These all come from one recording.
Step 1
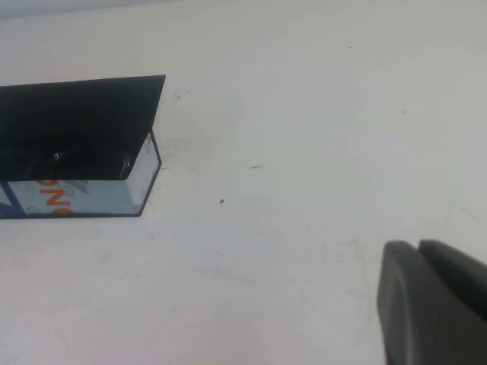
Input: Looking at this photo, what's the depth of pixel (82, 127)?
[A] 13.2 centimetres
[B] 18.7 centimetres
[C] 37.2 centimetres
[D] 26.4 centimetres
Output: [C]
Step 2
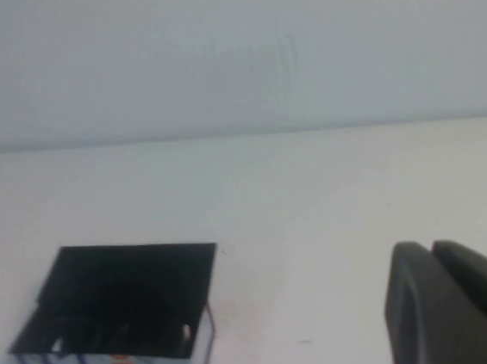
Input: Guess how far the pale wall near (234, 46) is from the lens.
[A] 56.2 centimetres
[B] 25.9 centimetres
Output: [A]
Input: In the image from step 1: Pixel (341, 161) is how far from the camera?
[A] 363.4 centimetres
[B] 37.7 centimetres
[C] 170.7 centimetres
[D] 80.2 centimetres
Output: [B]
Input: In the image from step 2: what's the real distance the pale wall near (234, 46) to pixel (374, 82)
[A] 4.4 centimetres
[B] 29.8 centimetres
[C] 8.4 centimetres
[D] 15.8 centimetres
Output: [D]
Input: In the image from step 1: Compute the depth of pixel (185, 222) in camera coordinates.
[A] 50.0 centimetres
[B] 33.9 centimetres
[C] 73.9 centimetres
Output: [B]
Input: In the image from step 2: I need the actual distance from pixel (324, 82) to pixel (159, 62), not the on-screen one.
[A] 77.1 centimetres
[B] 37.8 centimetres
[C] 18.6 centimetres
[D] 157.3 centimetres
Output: [C]
